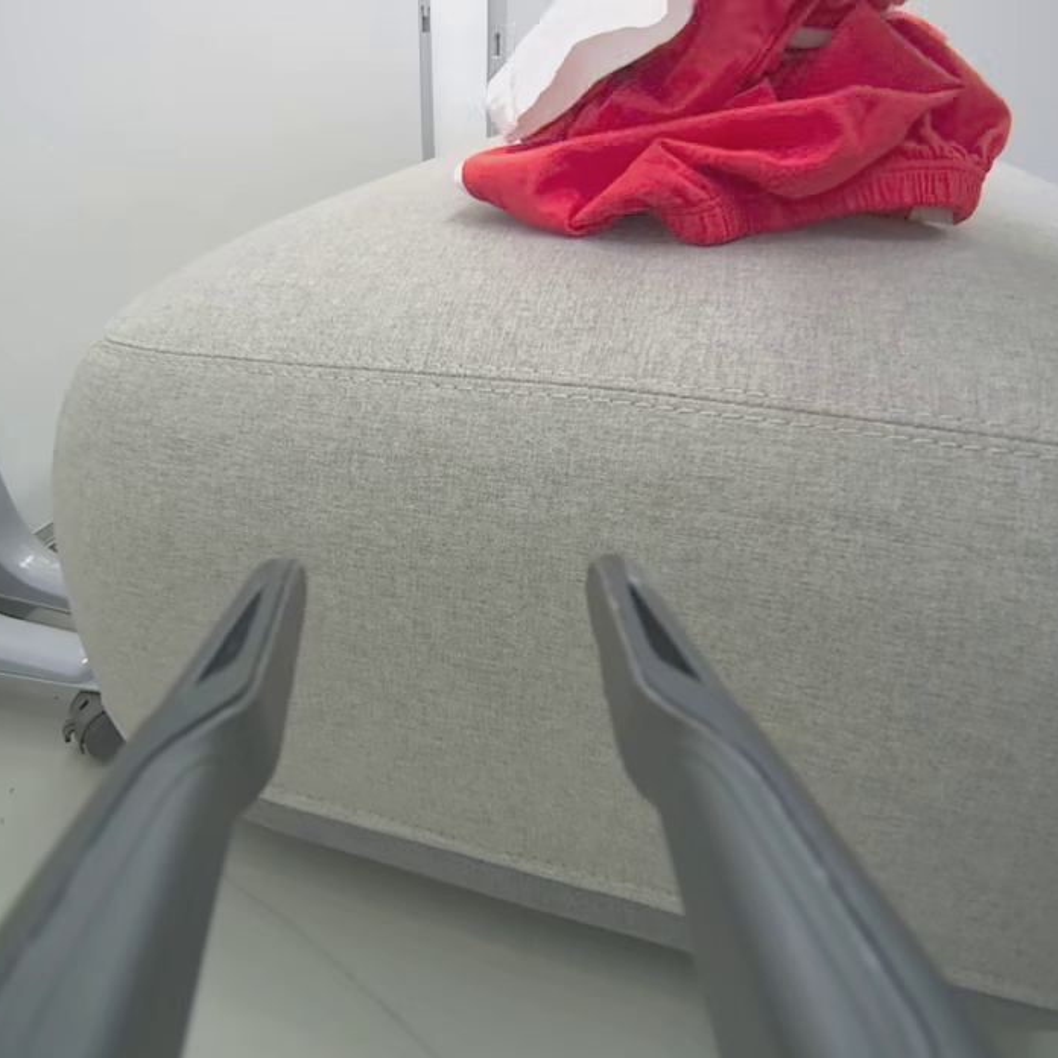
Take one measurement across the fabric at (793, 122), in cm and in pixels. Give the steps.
Actual size ≈ 17.5 cm
Edges: (552, 122), (1008, 122)
Size in the image = 1008 − 552 = 456 px
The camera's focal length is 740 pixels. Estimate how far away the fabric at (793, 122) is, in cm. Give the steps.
Depth = focal length × actual size ÷ size in the image = 740 × 17.5 ÷ 456 = 28.4 cm
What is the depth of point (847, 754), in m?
0.244
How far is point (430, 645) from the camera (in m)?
0.278
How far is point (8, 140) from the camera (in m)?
0.553
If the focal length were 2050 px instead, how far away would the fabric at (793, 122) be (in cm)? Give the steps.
Depth = focal length × actual size ÷ size in the image = 2050 × 17.5 ÷ 456 = 78.7 cm
